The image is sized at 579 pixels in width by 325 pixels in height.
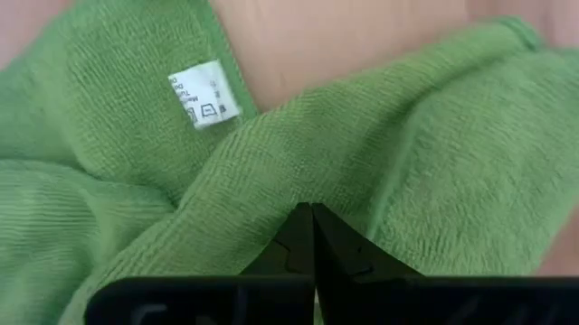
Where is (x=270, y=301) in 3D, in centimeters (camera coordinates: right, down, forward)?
(-0.2, 1.7, 3.6)

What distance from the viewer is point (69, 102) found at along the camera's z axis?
11.7 cm

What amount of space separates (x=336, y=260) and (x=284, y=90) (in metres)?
0.078

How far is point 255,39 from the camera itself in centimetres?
12.0

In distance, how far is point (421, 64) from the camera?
11.7 centimetres

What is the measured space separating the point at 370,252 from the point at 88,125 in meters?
0.118

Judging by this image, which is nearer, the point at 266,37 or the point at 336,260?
the point at 336,260

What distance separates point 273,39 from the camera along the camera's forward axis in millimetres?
120

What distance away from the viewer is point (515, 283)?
36 millimetres

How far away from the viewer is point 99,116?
0.119 metres

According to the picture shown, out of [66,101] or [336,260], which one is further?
[66,101]

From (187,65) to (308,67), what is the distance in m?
0.050

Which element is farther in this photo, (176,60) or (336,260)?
(176,60)

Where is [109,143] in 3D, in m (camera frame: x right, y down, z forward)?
(-0.074, -0.008, 0.121)

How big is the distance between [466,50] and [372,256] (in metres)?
0.100

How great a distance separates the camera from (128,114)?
4.76 inches

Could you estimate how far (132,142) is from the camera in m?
0.123
